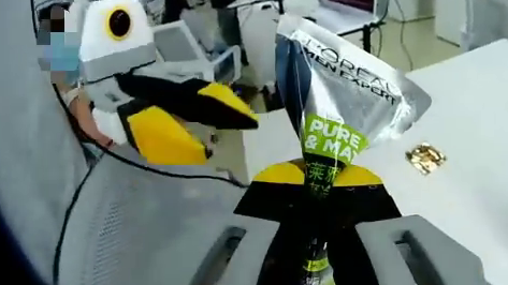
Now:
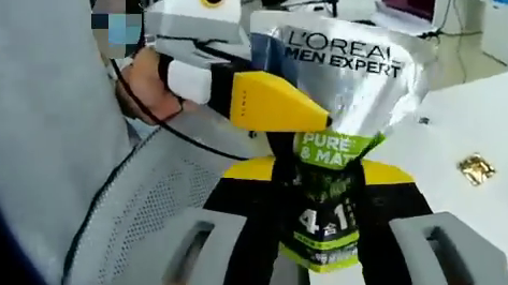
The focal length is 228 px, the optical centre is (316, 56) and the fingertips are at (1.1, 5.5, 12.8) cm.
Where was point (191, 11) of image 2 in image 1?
[103, 48]
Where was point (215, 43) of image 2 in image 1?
[139, 69]
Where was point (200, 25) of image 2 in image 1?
[114, 59]
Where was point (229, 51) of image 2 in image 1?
[153, 72]
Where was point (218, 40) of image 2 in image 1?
[139, 65]
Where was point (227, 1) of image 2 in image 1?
[133, 30]
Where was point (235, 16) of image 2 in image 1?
[145, 41]
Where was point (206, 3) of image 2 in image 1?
[115, 37]
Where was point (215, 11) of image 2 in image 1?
[124, 42]
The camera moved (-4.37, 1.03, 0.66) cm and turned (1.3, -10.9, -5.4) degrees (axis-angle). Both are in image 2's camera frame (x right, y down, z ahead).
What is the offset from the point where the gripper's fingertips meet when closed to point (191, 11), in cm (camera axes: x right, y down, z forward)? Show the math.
In image 1: (103, 48)
Lens distortion: too large to triangulate
Depth by eye ≈ 14.6 cm
Right of the camera ≈ -9.1 cm
Down from the camera ≈ -3.3 cm
From the fingertips = (right, down, depth) - fingertips = (-9.1, -3.3, 14.6) - (1.1, 5.5, 12.8) = (-10.2, -8.8, 1.8) cm
If I closed now, would that point be between the fingertips? no
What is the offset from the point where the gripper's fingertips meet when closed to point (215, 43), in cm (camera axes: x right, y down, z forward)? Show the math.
In image 1: (139, 69)
Lens distortion: too large to triangulate
Depth by eye ≈ 17.3 cm
Right of the camera ≈ -8.3 cm
Down from the camera ≈ -1.1 cm
From the fingertips = (right, down, depth) - fingertips = (-8.3, -1.1, 17.3) - (1.1, 5.5, 12.8) = (-9.4, -6.6, 4.5) cm
If I closed now, would that point be between the fingertips? no
